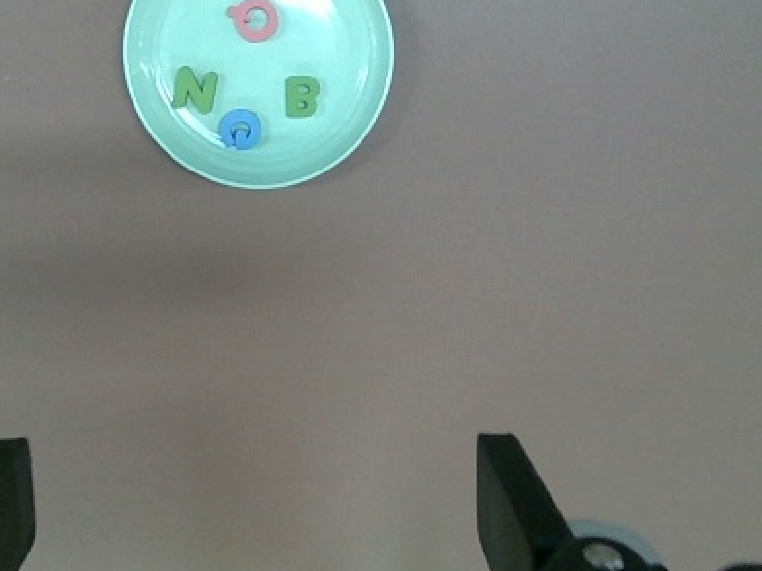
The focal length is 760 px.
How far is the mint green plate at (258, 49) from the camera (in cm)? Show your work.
Physical size: about 19.8 cm
Opposite edges: (123, 52), (392, 52)
Apparent size = 392 - 123 = 269 px
Distance = focal length * physical size / apparent size = 760 * 19.8 / 269 = 55.9 cm
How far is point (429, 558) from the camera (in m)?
0.65
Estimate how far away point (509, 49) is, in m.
0.57
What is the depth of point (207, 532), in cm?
65.6
